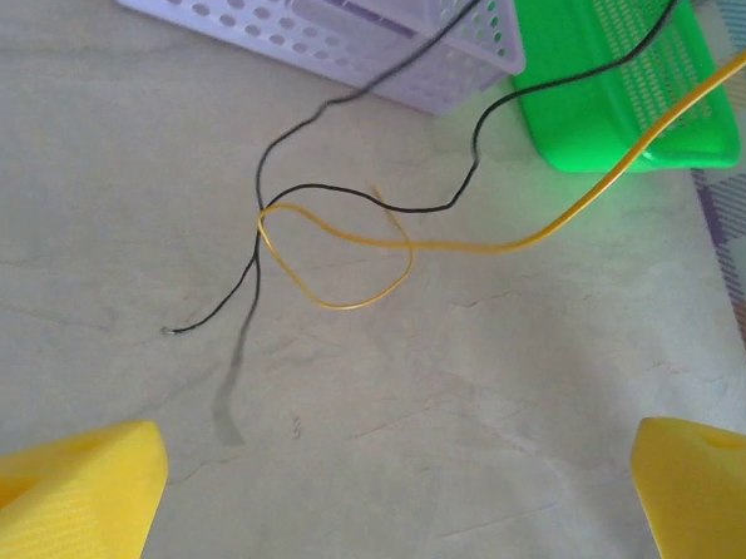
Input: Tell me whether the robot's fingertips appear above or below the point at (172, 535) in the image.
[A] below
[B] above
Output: [B] above
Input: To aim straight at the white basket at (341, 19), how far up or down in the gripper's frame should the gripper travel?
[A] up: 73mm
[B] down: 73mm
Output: [A] up: 73mm
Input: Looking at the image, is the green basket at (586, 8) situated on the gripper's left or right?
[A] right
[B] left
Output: [A] right
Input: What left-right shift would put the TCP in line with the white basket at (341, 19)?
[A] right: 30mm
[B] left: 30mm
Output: [B] left: 30mm
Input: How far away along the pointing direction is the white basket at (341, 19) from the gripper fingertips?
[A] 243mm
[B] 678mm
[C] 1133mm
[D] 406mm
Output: [A] 243mm
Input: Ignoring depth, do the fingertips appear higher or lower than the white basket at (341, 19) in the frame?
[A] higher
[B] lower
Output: [B] lower
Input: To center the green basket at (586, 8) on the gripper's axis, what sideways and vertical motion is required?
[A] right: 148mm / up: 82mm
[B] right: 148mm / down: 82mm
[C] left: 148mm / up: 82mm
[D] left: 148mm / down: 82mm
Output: [A] right: 148mm / up: 82mm
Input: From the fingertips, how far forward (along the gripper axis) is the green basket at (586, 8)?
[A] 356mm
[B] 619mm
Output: [A] 356mm
